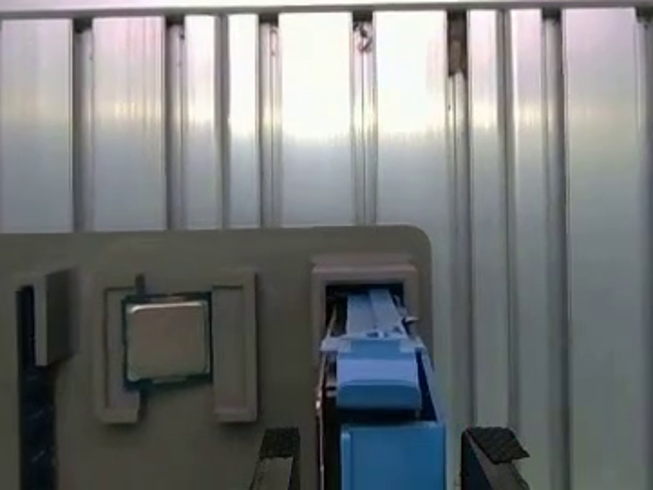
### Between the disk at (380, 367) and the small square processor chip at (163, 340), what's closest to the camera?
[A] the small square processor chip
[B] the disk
B

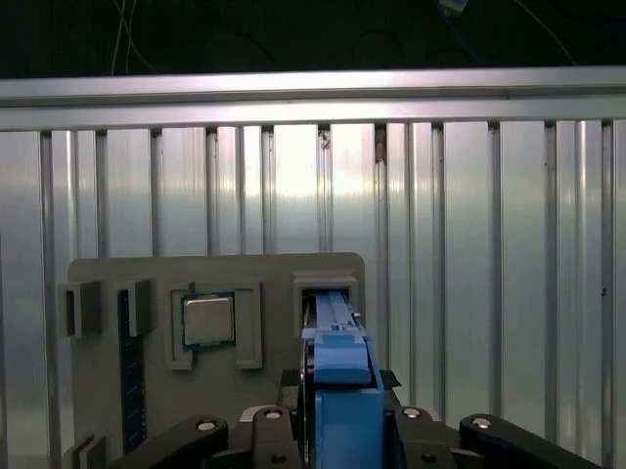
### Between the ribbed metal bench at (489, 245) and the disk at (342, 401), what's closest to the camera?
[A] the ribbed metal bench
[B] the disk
B

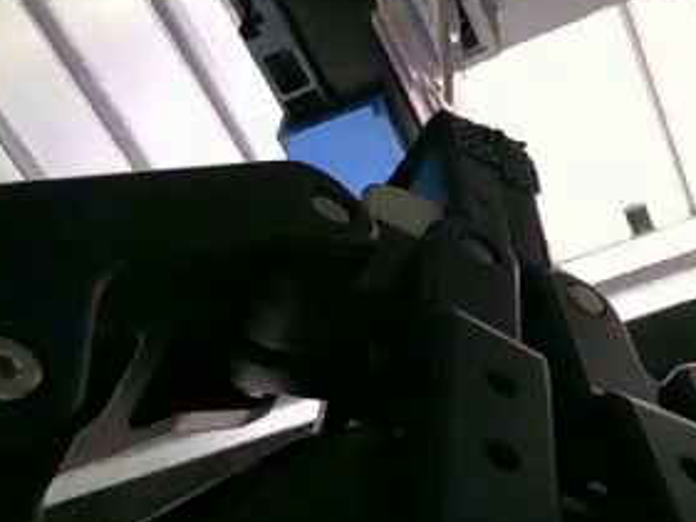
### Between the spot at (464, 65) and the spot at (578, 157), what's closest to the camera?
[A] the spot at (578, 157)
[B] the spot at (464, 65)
B

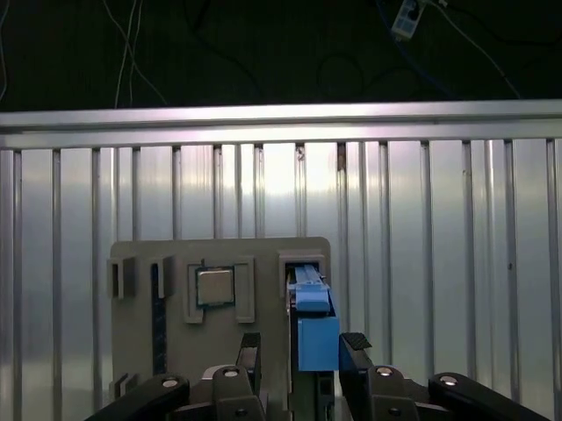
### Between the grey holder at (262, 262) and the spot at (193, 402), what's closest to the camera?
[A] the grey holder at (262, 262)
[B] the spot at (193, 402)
B

